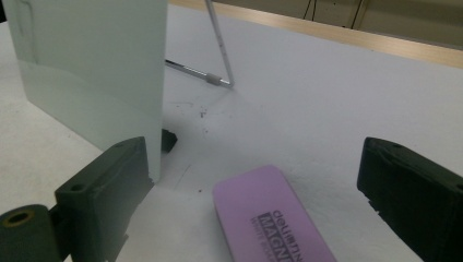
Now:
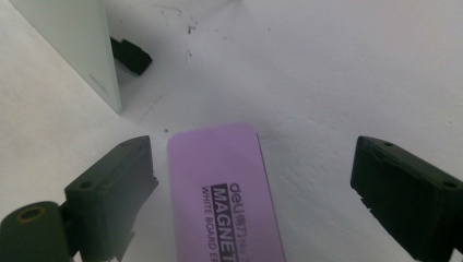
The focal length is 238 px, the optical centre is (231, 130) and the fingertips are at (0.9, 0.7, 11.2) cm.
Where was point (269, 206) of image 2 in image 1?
[309, 223]
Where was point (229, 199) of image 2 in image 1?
[275, 223]
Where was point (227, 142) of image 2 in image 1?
[260, 181]
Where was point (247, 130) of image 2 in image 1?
[273, 170]
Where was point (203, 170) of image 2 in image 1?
[247, 205]
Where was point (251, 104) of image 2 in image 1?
[264, 159]
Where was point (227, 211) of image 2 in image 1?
[277, 234]
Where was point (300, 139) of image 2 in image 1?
[312, 177]
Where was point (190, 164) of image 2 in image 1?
[235, 202]
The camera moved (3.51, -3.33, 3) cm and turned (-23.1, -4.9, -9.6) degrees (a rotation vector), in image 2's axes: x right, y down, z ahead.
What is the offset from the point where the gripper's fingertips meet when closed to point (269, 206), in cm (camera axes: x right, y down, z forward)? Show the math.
Match in image 1: (309, 223)
Lens distortion: small
With the camera's turn undone = (309, 223) rotated by (23.1, 4.9, 9.6) degrees = (317, 137)
Shift in y = 137 − 206 = -69 px
Pixels from centre = 137 − 130 = 7 px
Depth = (focal length × move down − pixels from centre × move ahead) ÷ shift = (238 × (-3.33) − 7 × 3) ÷ (-69) = (-792.54 − 21) ÷ (-69) = -813.54 ÷ (-69) = 11.8 cm
Right of the camera = (x − centre x) × depth ÷ focal length = (269 − 231) × 11.8 ÷ 238 = 1.9 cm
Down from the camera = (y − centre y) × depth ÷ focal length = (206 − 130) × 11.8 ÷ 238 = 3.8 cm
From the fingertips = (right, down, depth) − fingertips = (1.9, 3.8, 11.8) − (0.9, 0.7, 11.2) = (1.0, 3.1, 0.6) cm
Between the fingers? no
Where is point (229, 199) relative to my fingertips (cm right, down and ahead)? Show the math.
Match in image 1: (275, 223)
Lens distortion: small
With the camera's turn undone = (275, 223) rotated by (23.1, 4.9, 9.6) degrees = (285, 131)
Shift in y = 131 − 199 = -68 px
Pixels from centre = 131 − 130 = 1 px
Depth = (focal length × move down − pixels from centre × move ahead) ÷ shift = (238 × (-3.33) − 1 × 3) ÷ (-68) = (-792.54 − 3) ÷ (-68) = -795.54 ÷ (-68) = 11.7 cm
Right of the camera = (x − centre x) × depth ÷ focal length = (229 − 231) × 11.7 ÷ 238 = -0.1 cm
Down from the camera = (y − centre y) × depth ÷ focal length = (199 − 130) × 11.7 ÷ 238 = 3.4 cm
From the fingertips = (right, down, depth) − fingertips = (-0.1, 3.4, 11.7) − (0.9, 0.7, 11.2) = (-1.0, 2.7, 0.5) cm
Between the fingers? no
